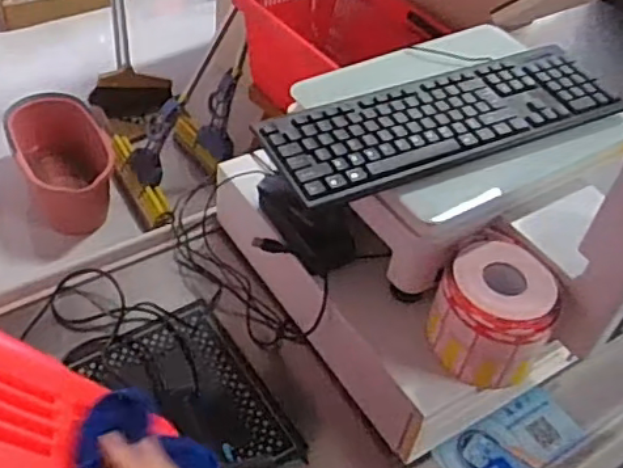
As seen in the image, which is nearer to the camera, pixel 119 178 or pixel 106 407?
pixel 106 407

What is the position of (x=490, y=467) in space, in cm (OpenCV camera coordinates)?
(18.5, 24.2, 79.6)

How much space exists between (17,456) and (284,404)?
0.409 meters

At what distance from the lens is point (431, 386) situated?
743 mm

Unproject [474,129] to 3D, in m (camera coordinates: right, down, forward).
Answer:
(0.166, -0.109, 0.757)

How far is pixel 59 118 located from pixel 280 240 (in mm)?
1234

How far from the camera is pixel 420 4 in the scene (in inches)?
61.04

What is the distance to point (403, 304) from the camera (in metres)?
0.807

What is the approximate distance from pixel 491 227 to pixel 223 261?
0.357 metres

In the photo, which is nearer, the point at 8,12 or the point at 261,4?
the point at 261,4

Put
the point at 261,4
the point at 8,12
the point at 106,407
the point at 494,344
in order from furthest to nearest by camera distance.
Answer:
the point at 8,12
the point at 261,4
the point at 494,344
the point at 106,407

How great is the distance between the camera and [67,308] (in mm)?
869

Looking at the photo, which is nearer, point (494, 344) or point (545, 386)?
point (494, 344)

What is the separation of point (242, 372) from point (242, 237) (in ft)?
0.560

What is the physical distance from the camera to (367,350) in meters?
0.764

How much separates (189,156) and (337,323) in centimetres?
139.5

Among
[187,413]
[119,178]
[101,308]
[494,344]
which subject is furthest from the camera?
[119,178]

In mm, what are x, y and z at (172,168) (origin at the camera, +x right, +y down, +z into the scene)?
(-418, -197, 2149)

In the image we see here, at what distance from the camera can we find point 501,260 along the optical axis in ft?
2.365

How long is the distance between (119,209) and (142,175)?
0.109 meters

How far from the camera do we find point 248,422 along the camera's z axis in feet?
2.611

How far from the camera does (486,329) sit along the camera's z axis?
0.683 m

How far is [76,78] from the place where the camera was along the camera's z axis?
243.9cm
